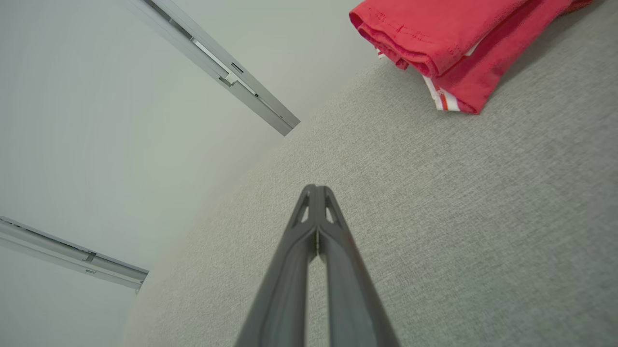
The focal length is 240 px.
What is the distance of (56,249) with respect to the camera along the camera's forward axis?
764mm

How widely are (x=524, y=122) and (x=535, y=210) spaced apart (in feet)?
0.20

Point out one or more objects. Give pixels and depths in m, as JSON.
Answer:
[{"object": "garment", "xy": [449, 38], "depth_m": 0.165}]

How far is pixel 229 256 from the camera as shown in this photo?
0.32m

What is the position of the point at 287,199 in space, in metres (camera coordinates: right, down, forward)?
(-0.026, 0.031, 0.289)

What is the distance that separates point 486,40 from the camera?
0.16 meters

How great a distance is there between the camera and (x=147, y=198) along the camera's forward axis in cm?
74.6

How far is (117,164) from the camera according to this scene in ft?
2.20

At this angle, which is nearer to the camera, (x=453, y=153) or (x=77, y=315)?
(x=453, y=153)

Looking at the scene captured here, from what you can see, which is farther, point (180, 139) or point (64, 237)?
point (64, 237)

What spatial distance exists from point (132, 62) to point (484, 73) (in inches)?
27.08

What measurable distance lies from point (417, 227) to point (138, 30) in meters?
0.67

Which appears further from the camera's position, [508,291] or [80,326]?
[80,326]

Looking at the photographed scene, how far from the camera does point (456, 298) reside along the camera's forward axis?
130 mm

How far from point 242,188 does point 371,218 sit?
0.944 feet

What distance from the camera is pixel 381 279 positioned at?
6.36 inches

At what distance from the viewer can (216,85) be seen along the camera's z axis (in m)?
0.62

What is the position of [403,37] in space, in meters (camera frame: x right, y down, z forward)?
(0.078, -0.114, 0.196)
